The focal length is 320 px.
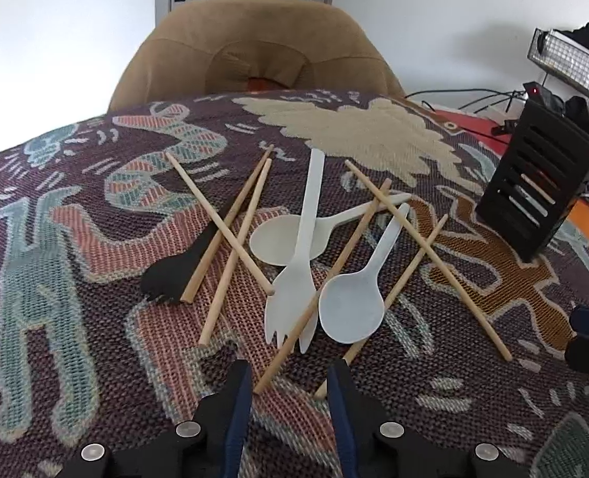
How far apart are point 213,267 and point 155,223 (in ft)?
0.199

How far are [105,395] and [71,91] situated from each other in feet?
5.338

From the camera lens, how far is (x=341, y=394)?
3.57 inches

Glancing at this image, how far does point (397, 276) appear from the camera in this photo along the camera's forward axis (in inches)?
7.61

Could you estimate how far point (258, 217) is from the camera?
0.217 metres

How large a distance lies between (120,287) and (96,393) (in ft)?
0.208

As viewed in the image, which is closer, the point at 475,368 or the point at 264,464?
the point at 264,464

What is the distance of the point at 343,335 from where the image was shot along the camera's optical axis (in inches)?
5.51

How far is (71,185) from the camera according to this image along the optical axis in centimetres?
23.1

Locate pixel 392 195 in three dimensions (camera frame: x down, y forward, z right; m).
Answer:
(-0.039, 0.262, 0.083)

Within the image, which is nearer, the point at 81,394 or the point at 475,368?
the point at 81,394

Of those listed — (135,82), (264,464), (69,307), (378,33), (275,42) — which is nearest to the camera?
(264,464)

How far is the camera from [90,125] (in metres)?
0.328

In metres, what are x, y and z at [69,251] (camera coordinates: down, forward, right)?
(0.003, 0.175, -0.148)

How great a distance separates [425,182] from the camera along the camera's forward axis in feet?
0.944

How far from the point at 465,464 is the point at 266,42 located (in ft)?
2.214

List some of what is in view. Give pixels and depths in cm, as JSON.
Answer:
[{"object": "woven patterned cloth", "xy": [40, 320], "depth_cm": 13.5}, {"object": "black utensil", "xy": [176, 271], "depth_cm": 16.6}, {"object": "white fork", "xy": [298, 258], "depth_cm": 17.8}]

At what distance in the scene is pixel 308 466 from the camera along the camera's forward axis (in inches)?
4.16
